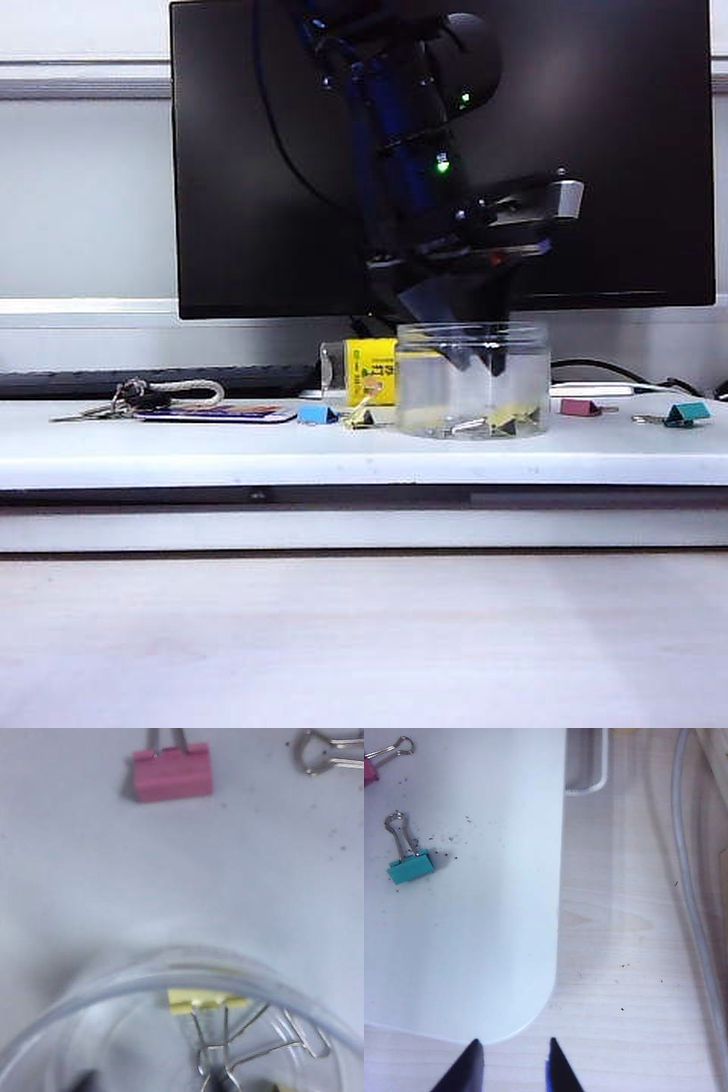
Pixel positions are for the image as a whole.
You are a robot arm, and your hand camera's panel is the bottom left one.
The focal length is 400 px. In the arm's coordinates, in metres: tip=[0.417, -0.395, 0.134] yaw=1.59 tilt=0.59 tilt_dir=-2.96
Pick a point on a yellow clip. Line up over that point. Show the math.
Yellow clip: at (206, 1002)
Going straight down, the gripper lands at: (178, 1038)
Error right in the picture: about 0.010 m
Error up in the picture: about 0.014 m
Picture right, in the arm's axes = (cos(yaw), sin(yaw)) = (cos(1.59), sin(1.59)) = (-0.019, 1.000)
Picture up, in the arm's axes = (-sin(yaw), cos(yaw)) = (-1.000, -0.019)
Move = error right * picture right + error up * picture up = 0.010 * (-0.019, 1.000) + 0.014 * (-1.000, -0.019) = (-0.014, 0.010) m
Target = tip + move = (0.417, -0.395) + (-0.014, 0.010) = (0.403, -0.385) m
Distance to move = sqrt((-0.014)^2 + 0.010^2) = 0.017 m
Lined up before the move (within 0.02 m)? 0.017 < 0.02, so yes
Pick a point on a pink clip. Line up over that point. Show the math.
Pink clip: at (171, 775)
Going straight down, the gripper lands at: (178, 1038)
Error right in the picture: about -0.002 m
Error up in the picture: about 0.086 m
Picture right, in the arm's axes = (cos(yaw), sin(yaw)) = (cos(1.59), sin(1.59)) = (-0.019, 1.000)
Picture up, in the arm's axes = (-sin(yaw), cos(yaw)) = (-1.000, -0.019)
Move = error right * picture right + error up * picture up = -0.002 * (-0.019, 1.000) + 0.086 * (-1.000, -0.019) = (-0.086, -0.004) m
Target = tip + move = (0.417, -0.395) + (-0.086, -0.004) = (0.331, -0.399) m
Distance to move = sqrt((-0.086)^2 + (-0.004)^2) = 0.086 m
Lined up before the move (within 0.02 m)? 0.086 >= 0.02, so no
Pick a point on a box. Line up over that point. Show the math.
Box: at (124, 997)
Going straight down, the gripper lands at: (178, 1038)
Error right in the picture: about -0.019 m
Error up in the picture: about 0.014 m
Picture right, in the arm's axes = (cos(yaw), sin(yaw)) = (cos(1.59), sin(1.59)) = (-0.019, 1.000)
Picture up, in the arm's axes = (-sin(yaw), cos(yaw)) = (-1.000, -0.019)
Move = error right * picture right + error up * picture up = -0.019 * (-0.019, 1.000) + 0.014 * (-1.000, -0.019) = (-0.014, -0.019) m
Target = tip + move = (0.417, -0.395) + (-0.014, -0.019) = (0.403, -0.414) m
Distance to move = sqrt((-0.014)^2 + (-0.019)^2) = 0.024 m
Lined up before the move (within 0.02 m)? 0.024 >= 0.02, so no
